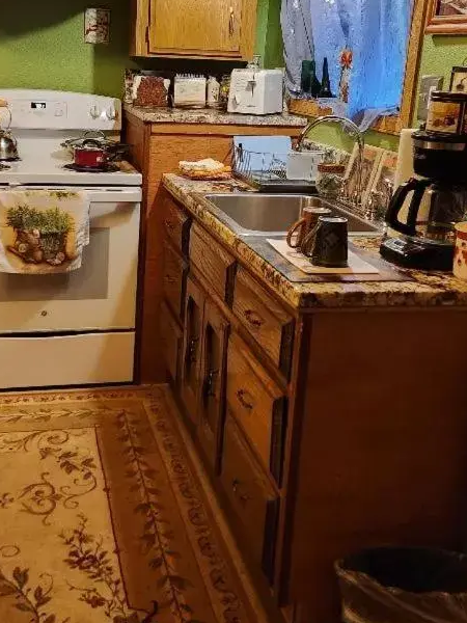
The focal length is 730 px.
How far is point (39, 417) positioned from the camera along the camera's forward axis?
9.23ft

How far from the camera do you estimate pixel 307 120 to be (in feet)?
9.60

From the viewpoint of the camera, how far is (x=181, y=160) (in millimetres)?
2816

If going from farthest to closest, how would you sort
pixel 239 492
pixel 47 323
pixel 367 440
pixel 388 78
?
pixel 47 323
pixel 388 78
pixel 239 492
pixel 367 440

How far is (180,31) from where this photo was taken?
299 cm

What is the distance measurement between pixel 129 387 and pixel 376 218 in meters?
1.33

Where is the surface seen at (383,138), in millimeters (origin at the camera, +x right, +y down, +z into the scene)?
(509, -589, 2485)

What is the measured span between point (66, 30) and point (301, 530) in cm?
244

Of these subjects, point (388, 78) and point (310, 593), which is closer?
point (310, 593)

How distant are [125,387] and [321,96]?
56.6 inches

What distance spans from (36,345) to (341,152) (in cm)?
141

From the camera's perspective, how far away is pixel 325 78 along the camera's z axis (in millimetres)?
2830

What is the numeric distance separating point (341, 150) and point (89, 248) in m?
1.04

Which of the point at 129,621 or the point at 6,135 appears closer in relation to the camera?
the point at 129,621

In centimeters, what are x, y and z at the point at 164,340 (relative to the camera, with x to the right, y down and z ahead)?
(-28, 11, 297)

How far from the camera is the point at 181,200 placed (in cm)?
257

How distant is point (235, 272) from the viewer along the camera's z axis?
2013 millimetres

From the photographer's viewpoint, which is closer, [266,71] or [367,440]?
[367,440]

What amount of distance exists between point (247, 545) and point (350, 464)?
0.54m

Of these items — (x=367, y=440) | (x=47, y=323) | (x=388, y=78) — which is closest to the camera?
(x=367, y=440)

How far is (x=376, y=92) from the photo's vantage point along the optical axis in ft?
8.13

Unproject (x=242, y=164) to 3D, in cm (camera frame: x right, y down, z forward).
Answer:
(3, -55, 271)

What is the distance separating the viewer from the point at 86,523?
2.25 meters
